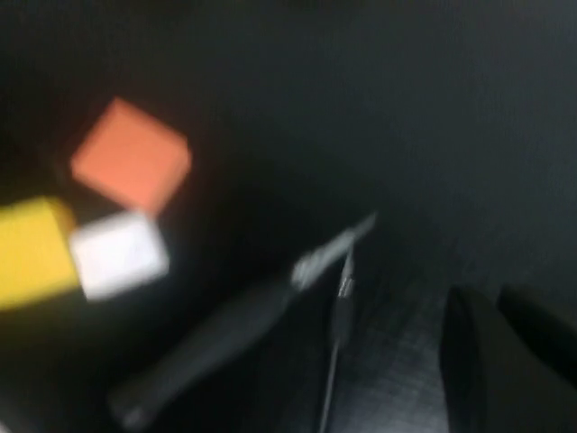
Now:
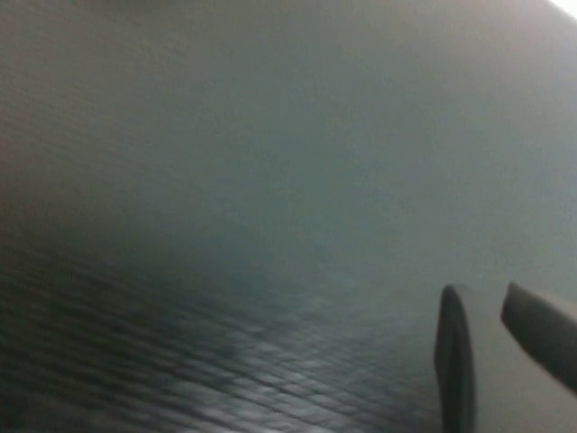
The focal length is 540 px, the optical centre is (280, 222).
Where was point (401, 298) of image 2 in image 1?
out of view
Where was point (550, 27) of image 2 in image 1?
out of view
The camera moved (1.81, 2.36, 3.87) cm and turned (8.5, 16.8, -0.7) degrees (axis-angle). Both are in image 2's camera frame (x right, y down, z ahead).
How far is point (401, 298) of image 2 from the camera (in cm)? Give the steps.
Match in image 1: out of view, so can't triangulate
Depth by eye ≈ 26.7 cm
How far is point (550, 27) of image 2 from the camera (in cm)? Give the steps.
Match in image 1: out of view, so can't triangulate
Depth by eye ≈ 36.7 cm
